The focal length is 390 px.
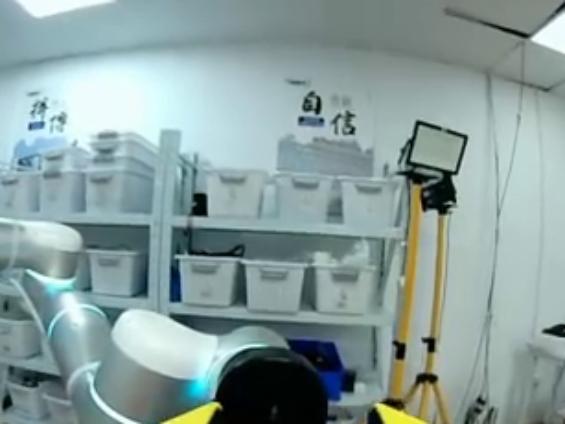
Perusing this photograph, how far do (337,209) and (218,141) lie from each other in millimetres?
927

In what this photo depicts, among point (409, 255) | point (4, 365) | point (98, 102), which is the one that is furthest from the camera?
point (98, 102)

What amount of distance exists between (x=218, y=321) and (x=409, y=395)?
1222 millimetres

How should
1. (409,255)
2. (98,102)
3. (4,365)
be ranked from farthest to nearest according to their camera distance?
(98,102)
(4,365)
(409,255)

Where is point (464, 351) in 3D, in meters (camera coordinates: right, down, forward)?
(1.230, 0.905, 2.285)

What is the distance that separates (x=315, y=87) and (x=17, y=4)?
203.7cm

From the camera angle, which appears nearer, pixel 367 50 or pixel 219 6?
pixel 219 6

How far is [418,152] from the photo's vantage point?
1.59 metres

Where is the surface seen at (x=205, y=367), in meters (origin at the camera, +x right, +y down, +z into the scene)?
(-0.075, 0.146, 0.344)

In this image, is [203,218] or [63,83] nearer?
[203,218]

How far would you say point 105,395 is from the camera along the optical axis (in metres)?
0.31

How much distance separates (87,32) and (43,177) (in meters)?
1.11

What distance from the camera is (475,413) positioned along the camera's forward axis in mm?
2151

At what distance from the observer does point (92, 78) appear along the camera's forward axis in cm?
246.6

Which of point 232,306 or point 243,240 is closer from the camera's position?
point 232,306

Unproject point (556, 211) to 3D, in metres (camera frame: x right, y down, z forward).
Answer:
(2.044, -0.081, 2.395)

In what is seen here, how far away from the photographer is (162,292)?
1.79m

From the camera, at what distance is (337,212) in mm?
1955

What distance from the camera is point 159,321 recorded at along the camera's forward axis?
1.195ft

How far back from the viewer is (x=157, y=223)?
181.2 cm

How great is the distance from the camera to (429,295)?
2.28m

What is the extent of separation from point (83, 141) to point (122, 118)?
0.32 m

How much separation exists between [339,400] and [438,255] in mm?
914
